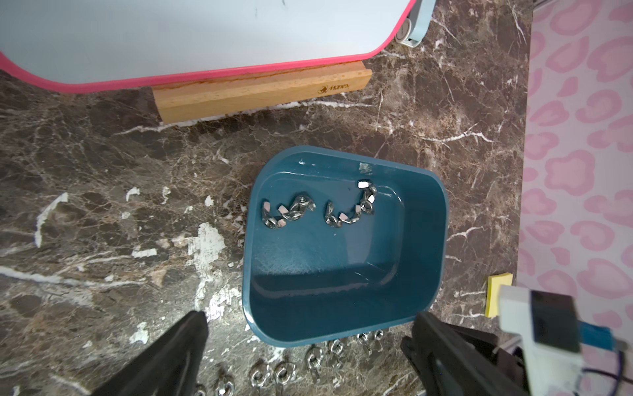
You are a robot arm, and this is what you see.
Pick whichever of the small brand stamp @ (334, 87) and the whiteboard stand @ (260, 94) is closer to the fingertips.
whiteboard stand

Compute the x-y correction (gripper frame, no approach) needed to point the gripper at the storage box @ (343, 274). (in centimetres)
4.4 to the right; 12.5 down

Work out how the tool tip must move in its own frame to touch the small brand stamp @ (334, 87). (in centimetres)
2.4 to the right; 8.0 up; 17.1 forward

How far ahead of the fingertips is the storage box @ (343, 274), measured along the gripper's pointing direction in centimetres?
15.2

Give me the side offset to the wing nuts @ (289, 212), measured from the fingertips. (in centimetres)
2.1 to the left

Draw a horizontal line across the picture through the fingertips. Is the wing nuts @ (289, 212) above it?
yes

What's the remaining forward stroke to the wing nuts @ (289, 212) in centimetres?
15.1

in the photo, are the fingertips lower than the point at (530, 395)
no

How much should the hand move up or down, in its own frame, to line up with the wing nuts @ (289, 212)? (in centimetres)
3.7 down

